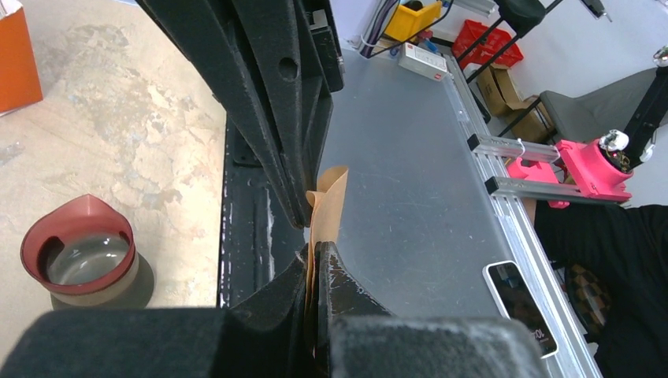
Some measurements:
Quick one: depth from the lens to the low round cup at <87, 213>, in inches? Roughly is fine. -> 12 inches
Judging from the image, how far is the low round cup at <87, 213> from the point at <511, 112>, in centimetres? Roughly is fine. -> 256 centimetres
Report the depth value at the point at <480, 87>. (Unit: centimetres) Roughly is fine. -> 257 centimetres
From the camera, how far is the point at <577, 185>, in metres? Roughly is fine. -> 0.78 metres
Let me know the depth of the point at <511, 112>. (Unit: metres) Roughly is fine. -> 2.34 metres
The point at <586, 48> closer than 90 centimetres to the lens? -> No
